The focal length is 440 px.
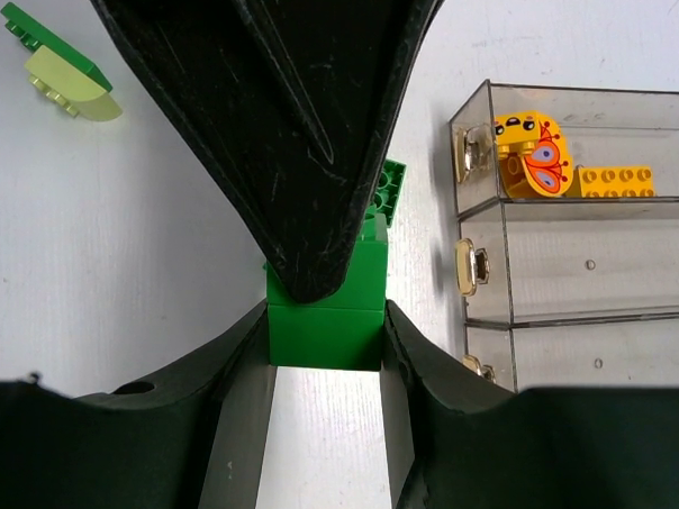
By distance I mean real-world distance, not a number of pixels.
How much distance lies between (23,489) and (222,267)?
0.907 feet

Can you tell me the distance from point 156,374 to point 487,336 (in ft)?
0.812

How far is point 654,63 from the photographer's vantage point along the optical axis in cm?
38.2

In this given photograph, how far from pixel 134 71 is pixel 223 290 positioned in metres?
0.233

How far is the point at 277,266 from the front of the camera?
10.8 cm

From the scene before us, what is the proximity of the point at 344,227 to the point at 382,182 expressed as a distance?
21.9cm

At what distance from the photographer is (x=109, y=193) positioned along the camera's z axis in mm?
303

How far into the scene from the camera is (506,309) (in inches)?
10.44

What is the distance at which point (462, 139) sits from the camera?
0.310 m

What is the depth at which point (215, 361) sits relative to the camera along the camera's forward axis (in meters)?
0.091

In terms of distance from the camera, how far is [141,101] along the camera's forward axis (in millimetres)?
314

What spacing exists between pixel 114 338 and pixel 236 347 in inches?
9.24

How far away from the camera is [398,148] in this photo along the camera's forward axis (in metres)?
0.338

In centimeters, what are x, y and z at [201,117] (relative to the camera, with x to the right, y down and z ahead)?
(-2.9, -2.9, 9.2)

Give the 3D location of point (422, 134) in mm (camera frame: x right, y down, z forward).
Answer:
(64, -94, 342)

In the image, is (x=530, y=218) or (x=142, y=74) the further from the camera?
(x=530, y=218)

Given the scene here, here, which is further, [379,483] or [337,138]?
[379,483]

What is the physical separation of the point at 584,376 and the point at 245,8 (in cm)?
36.0

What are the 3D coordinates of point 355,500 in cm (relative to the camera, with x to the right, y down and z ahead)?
(1.1, 17.2, 30.2)

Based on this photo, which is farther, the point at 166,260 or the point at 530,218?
the point at 530,218

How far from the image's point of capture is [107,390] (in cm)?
28.8

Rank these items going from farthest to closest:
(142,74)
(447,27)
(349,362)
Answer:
1. (447,27)
2. (349,362)
3. (142,74)

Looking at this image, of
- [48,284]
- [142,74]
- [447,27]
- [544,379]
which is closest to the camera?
[142,74]
